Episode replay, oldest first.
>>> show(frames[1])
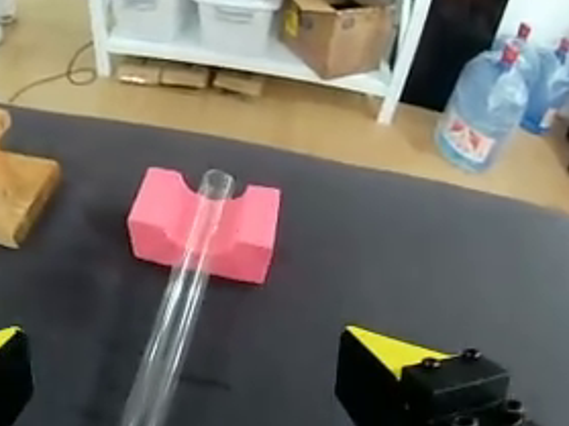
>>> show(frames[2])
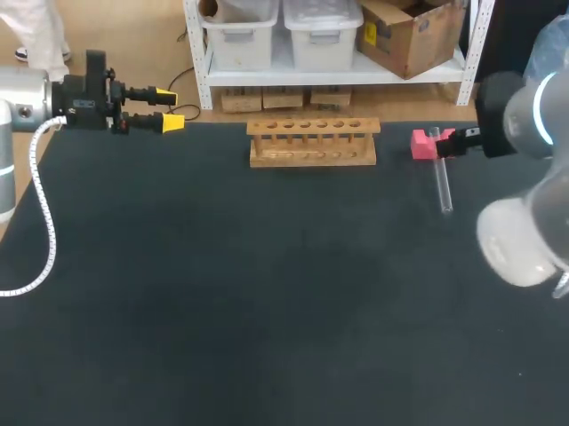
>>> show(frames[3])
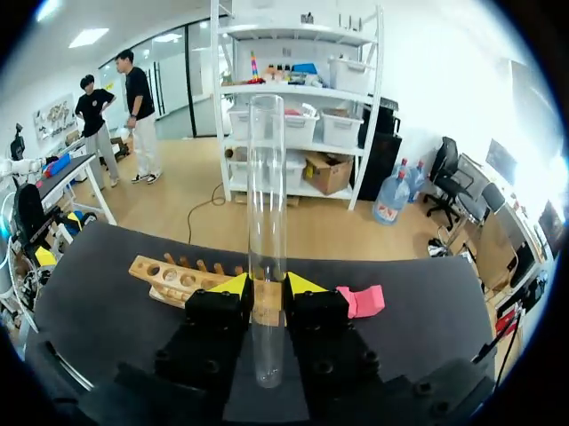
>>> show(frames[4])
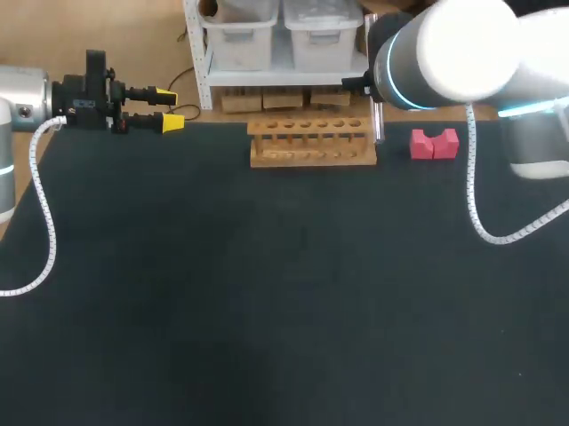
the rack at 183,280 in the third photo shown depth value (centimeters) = 21.5
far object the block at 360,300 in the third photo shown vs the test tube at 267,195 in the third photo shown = block
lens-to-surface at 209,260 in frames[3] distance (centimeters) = 33.5
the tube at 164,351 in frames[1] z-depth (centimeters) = 21.2
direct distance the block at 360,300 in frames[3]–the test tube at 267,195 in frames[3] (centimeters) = 26.2
